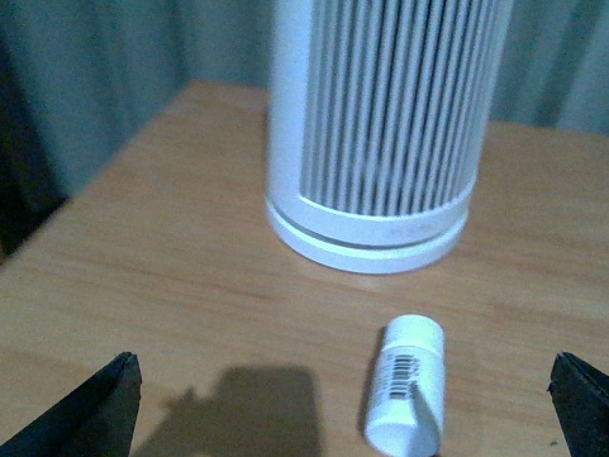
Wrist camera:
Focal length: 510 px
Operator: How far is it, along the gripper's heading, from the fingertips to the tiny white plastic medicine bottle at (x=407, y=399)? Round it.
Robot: Close to 6 cm.
